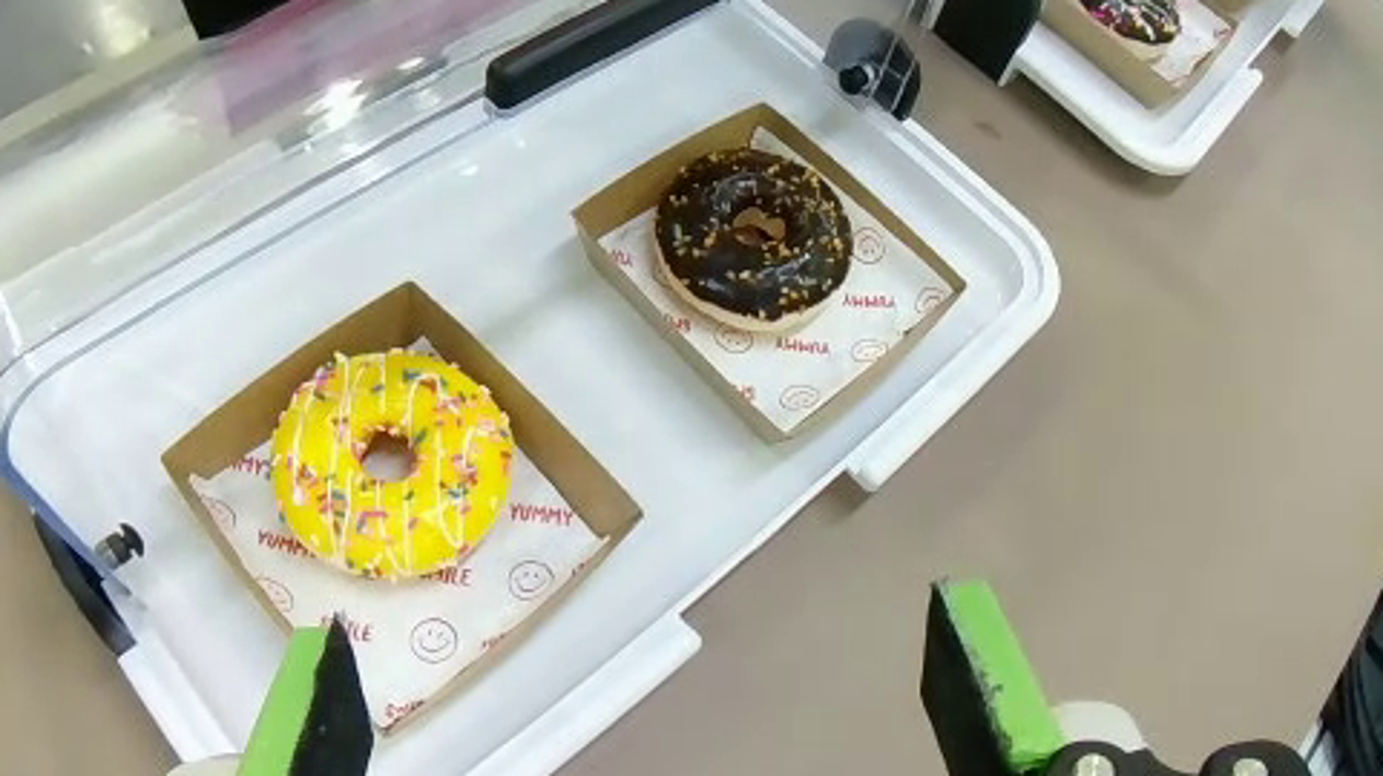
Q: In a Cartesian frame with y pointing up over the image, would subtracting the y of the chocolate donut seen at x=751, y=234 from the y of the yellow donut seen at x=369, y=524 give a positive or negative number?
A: Negative
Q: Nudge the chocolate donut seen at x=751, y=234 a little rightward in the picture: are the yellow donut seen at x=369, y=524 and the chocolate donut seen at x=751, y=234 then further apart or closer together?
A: Further apart
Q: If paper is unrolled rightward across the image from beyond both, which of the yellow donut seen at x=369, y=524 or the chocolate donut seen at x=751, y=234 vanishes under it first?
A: The yellow donut
